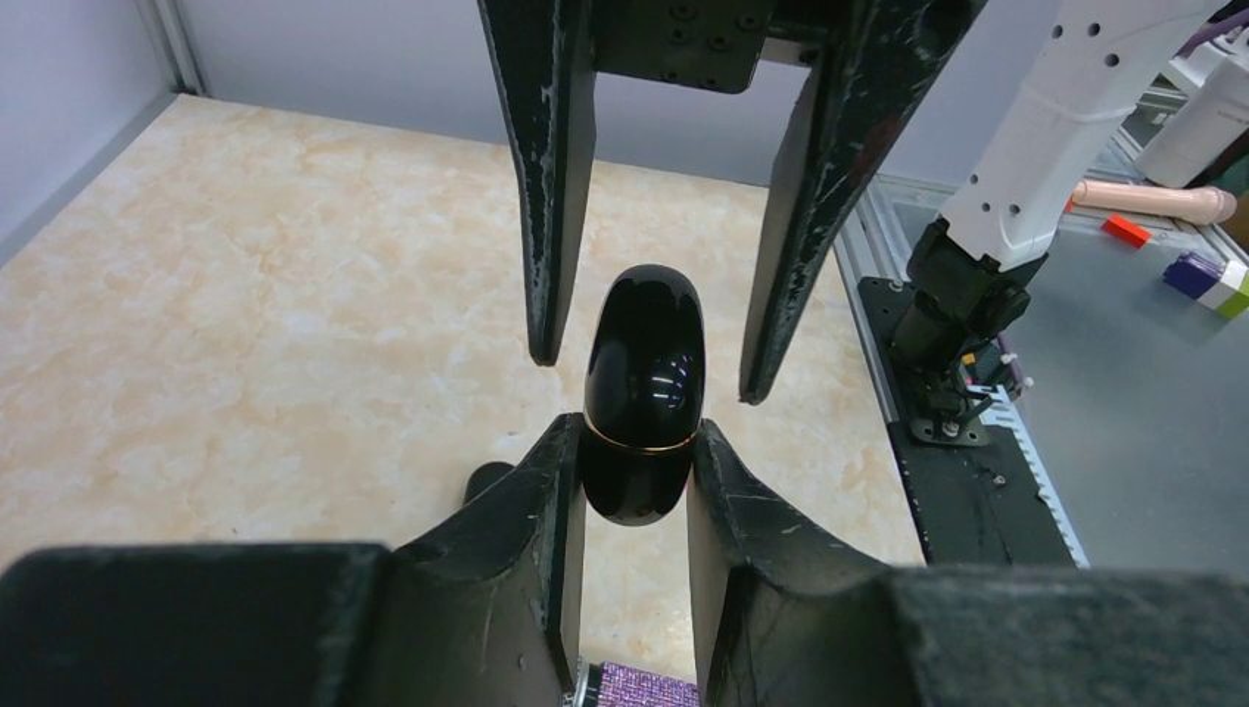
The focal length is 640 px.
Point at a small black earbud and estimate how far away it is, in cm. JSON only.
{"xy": [648, 357], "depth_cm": 12.1}
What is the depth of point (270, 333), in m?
0.483
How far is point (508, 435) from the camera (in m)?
0.463
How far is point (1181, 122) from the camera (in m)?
0.881
